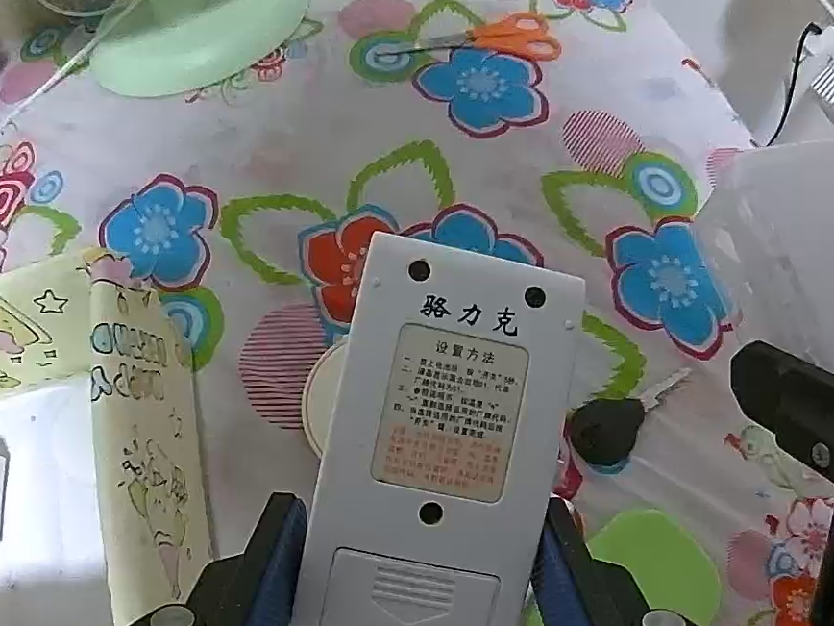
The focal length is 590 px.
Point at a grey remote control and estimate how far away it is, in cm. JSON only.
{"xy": [435, 464], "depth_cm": 10.7}
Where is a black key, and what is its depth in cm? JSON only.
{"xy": [608, 431], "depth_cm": 26.3}
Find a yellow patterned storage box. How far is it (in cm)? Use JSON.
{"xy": [22, 455], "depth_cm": 25.4}
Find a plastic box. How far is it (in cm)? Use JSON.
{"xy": [820, 272], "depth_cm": 10.6}
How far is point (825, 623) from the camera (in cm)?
6.4
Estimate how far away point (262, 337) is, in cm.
28.6
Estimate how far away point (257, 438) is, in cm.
26.8
